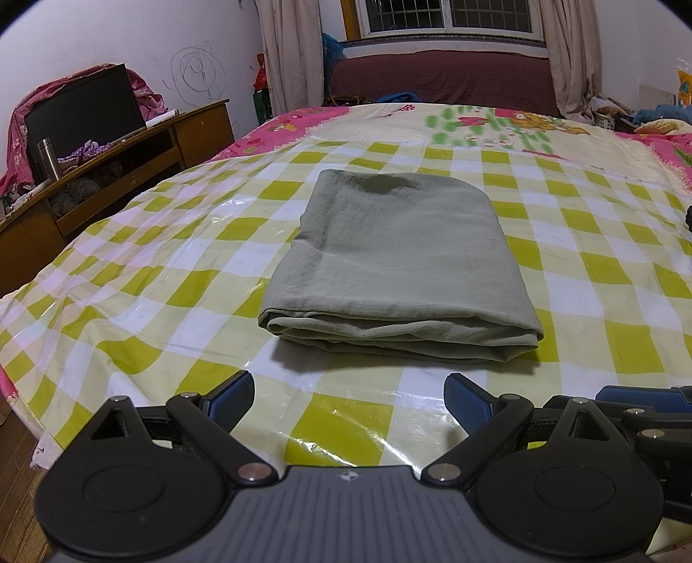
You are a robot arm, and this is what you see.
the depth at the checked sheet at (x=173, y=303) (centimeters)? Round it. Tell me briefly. 31 cm from the camera.
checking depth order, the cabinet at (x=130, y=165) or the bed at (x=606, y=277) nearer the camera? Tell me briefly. The bed, it seems.
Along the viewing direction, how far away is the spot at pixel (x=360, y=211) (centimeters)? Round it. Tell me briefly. 30 cm or so.
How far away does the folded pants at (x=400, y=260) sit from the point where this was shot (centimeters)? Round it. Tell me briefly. 26 cm, roughly.
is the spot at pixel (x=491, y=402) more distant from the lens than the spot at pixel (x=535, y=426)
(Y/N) Y
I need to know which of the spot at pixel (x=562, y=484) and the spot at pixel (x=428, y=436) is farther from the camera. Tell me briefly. the spot at pixel (x=428, y=436)
